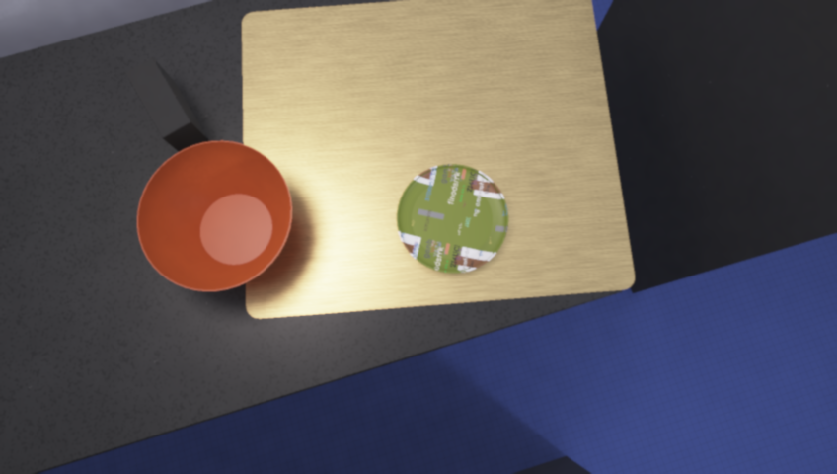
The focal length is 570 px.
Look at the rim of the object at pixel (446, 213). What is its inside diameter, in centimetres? around 14.3 centimetres
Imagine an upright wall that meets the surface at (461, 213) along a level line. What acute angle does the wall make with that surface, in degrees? around 90°
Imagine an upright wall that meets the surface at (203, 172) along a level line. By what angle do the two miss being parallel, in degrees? around 30°
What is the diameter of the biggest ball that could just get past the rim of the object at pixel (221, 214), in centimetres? around 18.2 centimetres
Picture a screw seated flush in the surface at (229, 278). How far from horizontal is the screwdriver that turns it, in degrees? around 31°
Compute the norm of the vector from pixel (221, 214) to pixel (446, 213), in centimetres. around 30.0 centimetres
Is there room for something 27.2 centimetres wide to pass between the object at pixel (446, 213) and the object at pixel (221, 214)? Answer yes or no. no
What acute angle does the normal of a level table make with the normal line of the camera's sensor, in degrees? around 12°
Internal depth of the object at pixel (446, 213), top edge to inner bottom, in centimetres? around 0.9 centimetres
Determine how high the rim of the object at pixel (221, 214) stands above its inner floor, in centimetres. around 8.0 centimetres
